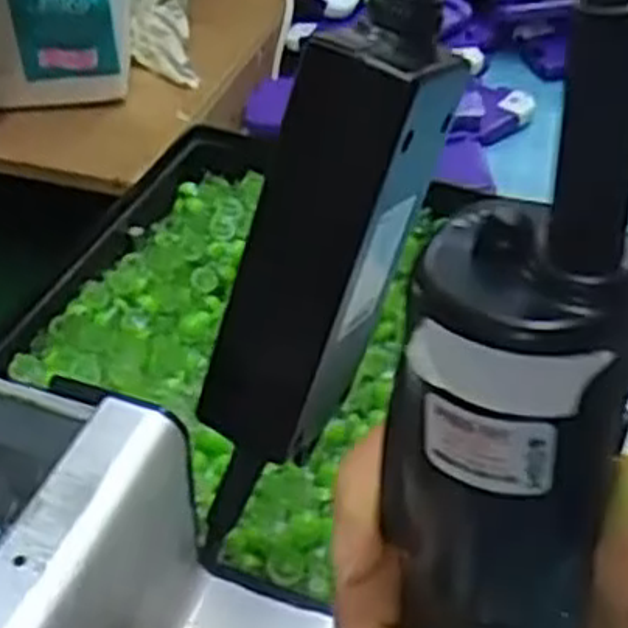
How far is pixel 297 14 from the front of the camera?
0.636 m

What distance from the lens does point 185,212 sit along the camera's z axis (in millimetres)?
491

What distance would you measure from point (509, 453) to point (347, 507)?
0.059 metres

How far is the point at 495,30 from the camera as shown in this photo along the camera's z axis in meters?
0.671

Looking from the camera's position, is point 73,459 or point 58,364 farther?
point 58,364

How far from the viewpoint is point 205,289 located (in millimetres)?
471

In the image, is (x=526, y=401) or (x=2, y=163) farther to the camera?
(x=2, y=163)

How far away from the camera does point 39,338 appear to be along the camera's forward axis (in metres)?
0.421

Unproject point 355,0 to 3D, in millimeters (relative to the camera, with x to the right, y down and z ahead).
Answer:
(26, -201, 639)

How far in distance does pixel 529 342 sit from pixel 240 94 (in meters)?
0.459

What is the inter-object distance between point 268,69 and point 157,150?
132mm

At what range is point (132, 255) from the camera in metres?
0.462

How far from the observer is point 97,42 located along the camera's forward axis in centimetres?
49.9

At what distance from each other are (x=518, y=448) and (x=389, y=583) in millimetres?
77

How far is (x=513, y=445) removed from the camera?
160 millimetres

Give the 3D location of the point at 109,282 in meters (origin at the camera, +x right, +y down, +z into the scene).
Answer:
(-0.090, -0.014, 0.441)

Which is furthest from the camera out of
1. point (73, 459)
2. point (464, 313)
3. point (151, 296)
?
point (151, 296)

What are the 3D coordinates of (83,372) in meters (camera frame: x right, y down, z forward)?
(-0.091, 0.023, 0.398)

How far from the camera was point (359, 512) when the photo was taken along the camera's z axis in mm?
211

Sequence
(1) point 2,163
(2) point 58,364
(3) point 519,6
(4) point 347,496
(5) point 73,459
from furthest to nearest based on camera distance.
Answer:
(3) point 519,6 → (1) point 2,163 → (2) point 58,364 → (5) point 73,459 → (4) point 347,496

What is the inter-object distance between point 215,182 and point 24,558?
0.308 meters

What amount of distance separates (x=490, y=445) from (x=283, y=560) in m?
0.194

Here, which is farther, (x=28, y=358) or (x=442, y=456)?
(x=28, y=358)
